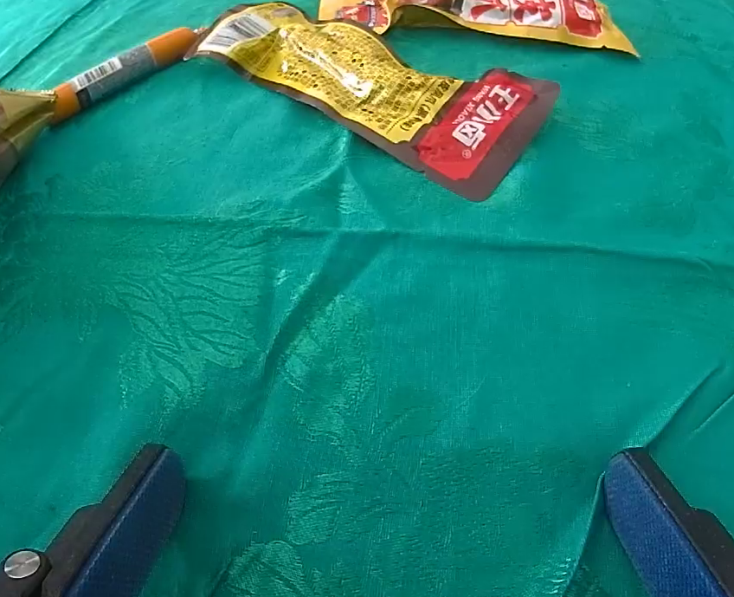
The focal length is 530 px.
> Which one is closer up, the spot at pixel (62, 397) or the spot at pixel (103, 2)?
The spot at pixel (62, 397)
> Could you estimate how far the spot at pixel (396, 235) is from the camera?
15.7 cm
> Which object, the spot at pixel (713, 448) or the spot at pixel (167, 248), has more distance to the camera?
The spot at pixel (167, 248)
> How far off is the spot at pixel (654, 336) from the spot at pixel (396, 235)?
8.0 cm
